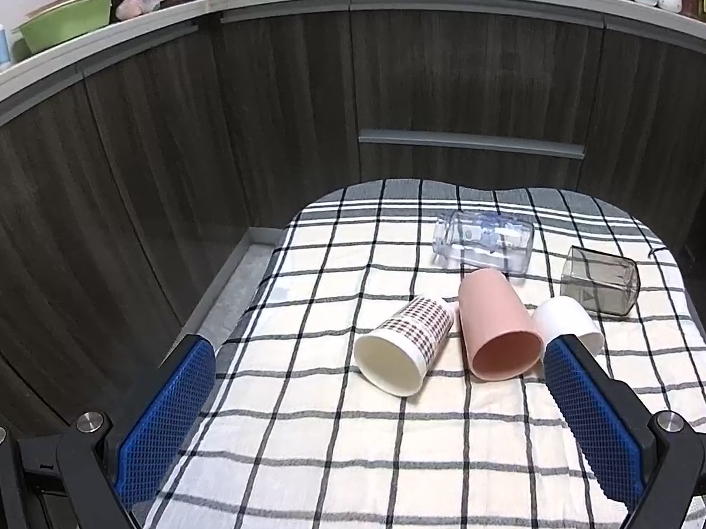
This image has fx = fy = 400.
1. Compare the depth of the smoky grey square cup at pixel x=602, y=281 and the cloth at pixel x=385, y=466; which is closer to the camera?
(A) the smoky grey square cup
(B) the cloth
(B)
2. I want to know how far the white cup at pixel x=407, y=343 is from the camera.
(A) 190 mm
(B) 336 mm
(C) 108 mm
(B)
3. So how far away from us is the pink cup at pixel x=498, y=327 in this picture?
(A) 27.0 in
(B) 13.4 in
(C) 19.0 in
(B)
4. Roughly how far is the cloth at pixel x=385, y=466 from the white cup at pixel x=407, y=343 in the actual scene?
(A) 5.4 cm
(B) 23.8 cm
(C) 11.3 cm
(C)
